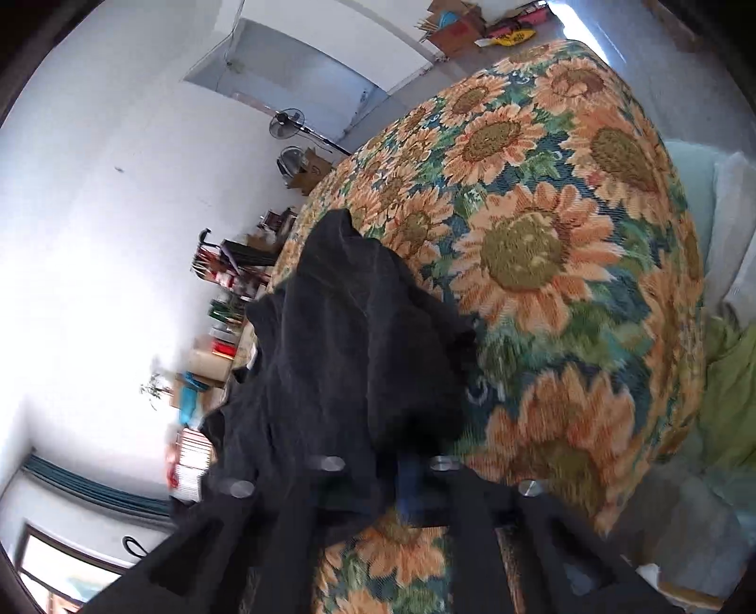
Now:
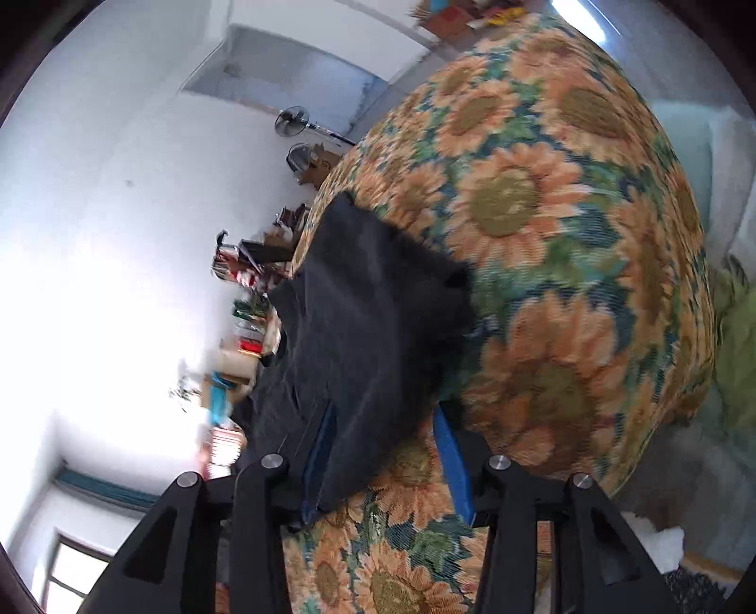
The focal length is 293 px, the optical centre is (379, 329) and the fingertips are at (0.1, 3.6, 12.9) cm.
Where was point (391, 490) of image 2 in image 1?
[372, 541]
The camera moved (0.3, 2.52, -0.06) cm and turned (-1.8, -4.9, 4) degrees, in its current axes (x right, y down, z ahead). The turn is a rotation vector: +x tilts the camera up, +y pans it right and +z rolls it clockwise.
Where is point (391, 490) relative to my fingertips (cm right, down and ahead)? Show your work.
Match in image 1: (372, 541)
Lens distortion: too large to triangulate
Estimated depth: about 14.6 cm
Right of the camera: about 0.7 cm
Down from the camera: about 9.0 cm
From the fingertips = (right, down, depth) - fingertips = (0.7, 9.0, 14.6) - (0.1, 3.6, 12.9) = (0.6, 5.4, 1.7) cm
If I closed now, would that point be between the fingertips? no
